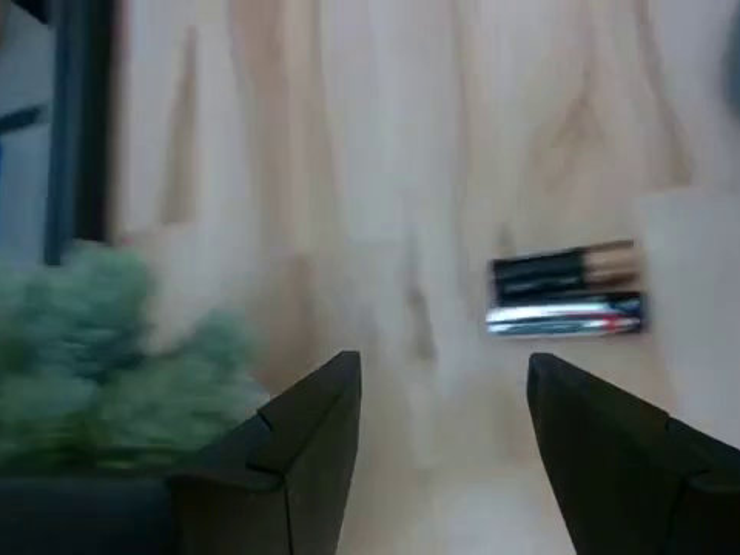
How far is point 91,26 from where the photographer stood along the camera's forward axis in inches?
9.96

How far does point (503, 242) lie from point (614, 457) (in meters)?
0.120

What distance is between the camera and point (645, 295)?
0.160 m

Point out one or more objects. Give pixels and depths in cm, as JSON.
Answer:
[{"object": "potted plant", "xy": [23, 355], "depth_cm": 14.6}]

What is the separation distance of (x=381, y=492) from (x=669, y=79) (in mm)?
178

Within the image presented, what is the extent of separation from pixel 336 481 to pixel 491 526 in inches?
4.15

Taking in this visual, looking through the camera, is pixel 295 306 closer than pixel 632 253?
No

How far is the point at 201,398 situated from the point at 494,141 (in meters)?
0.136

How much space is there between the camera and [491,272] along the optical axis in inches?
6.52

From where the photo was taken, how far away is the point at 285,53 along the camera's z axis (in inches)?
8.82

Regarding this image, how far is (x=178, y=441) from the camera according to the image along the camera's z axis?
15.2 cm

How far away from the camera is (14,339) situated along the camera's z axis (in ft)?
0.476

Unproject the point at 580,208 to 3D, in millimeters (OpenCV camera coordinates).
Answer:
(74, -24, 171)

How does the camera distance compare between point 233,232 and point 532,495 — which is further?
point 233,232

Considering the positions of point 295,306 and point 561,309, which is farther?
point 295,306

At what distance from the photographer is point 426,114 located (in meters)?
0.197

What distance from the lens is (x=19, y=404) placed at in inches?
5.63

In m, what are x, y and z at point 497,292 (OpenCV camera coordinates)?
(0.042, 0.005, 0.164)
